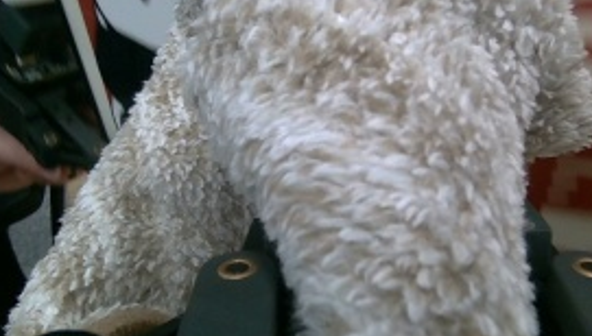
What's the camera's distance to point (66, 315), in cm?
About 10.6 cm from the camera.

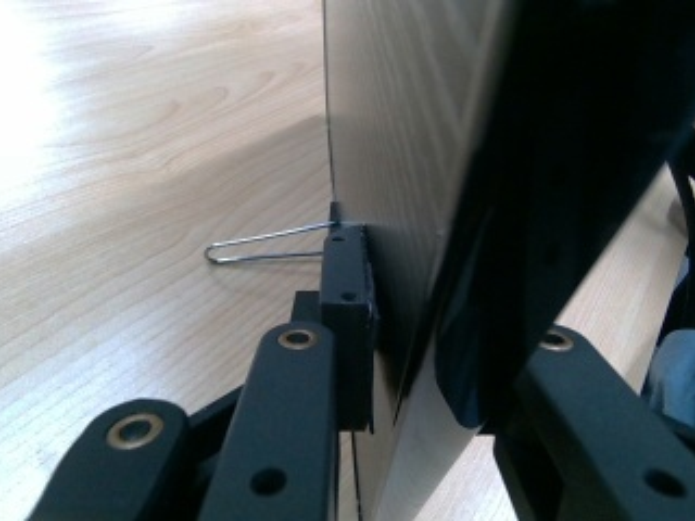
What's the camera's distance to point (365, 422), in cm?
About 8.7 cm from the camera.

